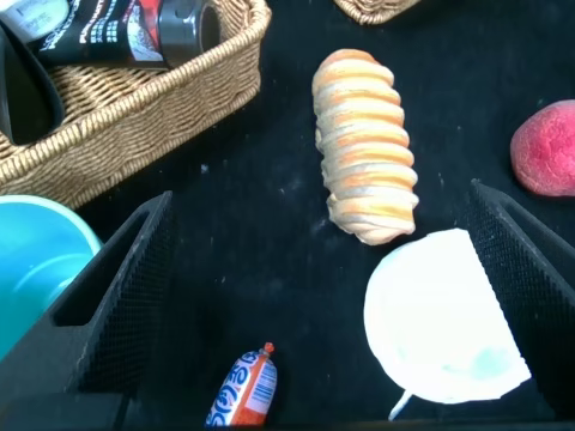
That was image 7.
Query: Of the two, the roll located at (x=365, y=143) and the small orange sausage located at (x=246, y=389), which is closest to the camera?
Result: the small orange sausage
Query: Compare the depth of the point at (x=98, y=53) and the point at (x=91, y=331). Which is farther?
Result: the point at (x=98, y=53)
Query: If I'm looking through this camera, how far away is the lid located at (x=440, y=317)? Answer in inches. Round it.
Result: 10 inches
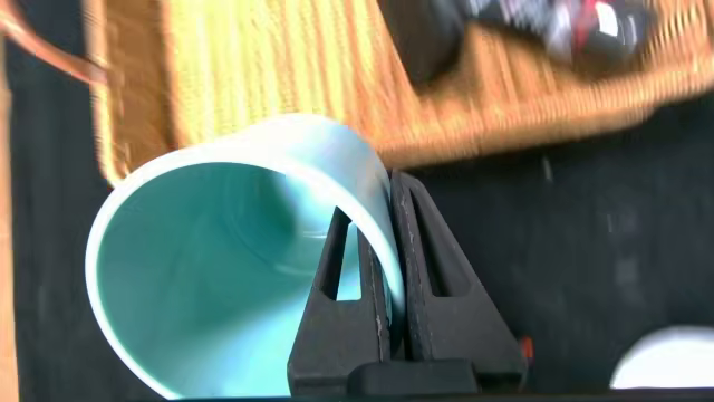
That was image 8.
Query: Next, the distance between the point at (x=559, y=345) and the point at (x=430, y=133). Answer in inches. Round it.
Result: 7 inches
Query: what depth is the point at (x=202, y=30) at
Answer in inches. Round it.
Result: 13 inches
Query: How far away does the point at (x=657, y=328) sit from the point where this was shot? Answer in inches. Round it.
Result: 10 inches
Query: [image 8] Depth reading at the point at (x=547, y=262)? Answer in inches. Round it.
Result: 10 inches
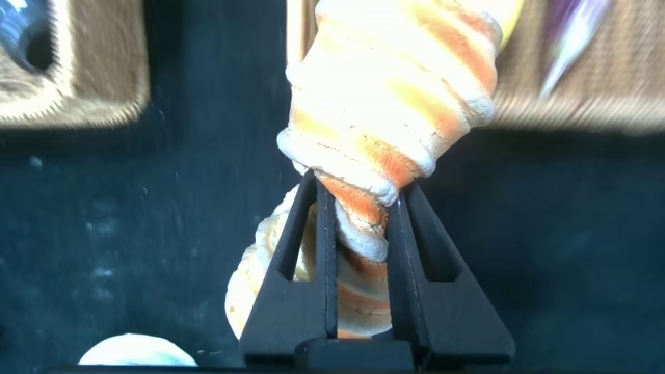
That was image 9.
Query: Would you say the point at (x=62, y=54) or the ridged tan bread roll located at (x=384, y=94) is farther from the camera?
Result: the point at (x=62, y=54)
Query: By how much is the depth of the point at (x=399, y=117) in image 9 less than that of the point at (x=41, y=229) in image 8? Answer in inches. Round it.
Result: 10 inches
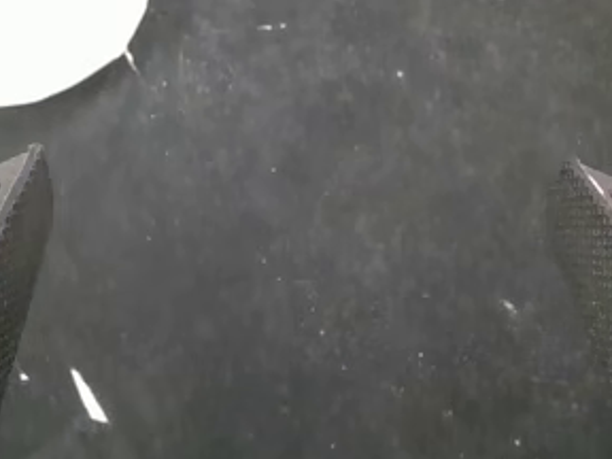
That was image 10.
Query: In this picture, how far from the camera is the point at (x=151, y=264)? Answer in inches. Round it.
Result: 9 inches
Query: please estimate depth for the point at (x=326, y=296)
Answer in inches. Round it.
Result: 9 inches
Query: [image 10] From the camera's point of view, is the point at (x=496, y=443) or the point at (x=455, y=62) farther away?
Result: the point at (x=455, y=62)
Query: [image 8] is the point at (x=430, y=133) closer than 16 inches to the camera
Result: yes
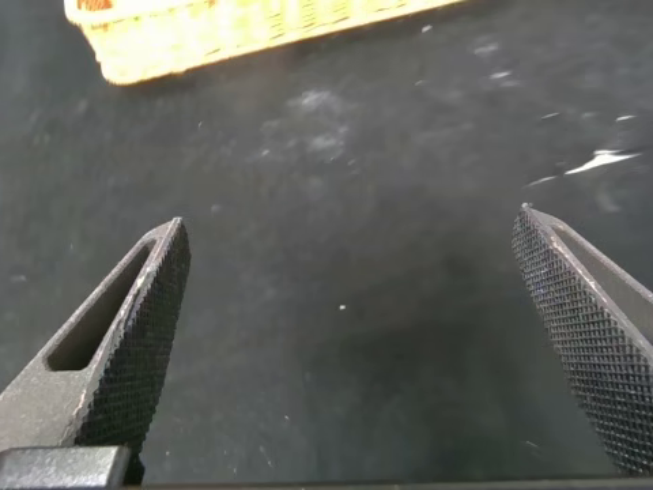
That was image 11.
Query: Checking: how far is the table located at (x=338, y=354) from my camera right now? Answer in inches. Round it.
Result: 11 inches
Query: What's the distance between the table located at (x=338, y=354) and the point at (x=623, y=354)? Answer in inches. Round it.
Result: 8 inches
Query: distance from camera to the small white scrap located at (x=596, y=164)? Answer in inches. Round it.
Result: 13 inches
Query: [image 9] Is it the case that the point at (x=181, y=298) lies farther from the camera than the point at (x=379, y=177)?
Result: yes
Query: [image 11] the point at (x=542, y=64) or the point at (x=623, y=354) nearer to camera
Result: the point at (x=623, y=354)
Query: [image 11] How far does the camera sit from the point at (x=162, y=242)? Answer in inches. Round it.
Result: 4 inches
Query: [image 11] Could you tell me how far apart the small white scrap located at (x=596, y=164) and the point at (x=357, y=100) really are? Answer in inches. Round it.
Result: 8 inches
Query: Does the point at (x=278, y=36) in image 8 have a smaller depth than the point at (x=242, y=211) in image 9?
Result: no
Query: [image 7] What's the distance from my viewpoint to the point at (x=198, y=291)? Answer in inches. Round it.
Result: 10 inches
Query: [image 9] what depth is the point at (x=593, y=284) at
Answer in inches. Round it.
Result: 9 inches
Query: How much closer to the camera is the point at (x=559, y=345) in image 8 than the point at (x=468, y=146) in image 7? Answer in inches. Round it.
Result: 2 inches
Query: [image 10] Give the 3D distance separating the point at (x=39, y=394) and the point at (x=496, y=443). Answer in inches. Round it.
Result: 6 inches
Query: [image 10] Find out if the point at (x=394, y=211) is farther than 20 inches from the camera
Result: no
